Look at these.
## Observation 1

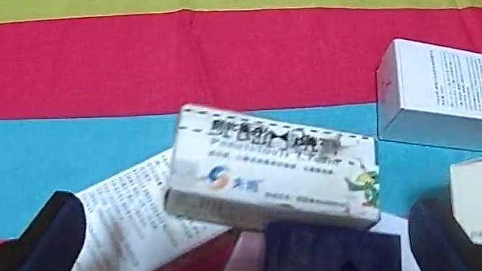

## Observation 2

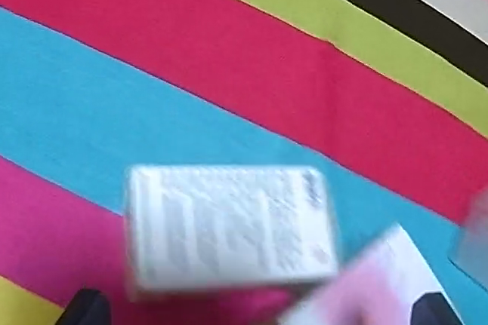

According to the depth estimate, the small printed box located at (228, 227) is 0.144 m from the camera.
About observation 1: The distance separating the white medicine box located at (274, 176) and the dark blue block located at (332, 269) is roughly 0.036 m.
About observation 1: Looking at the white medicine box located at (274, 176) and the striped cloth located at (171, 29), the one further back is the striped cloth.
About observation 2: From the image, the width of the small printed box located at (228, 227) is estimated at 0.040 m.
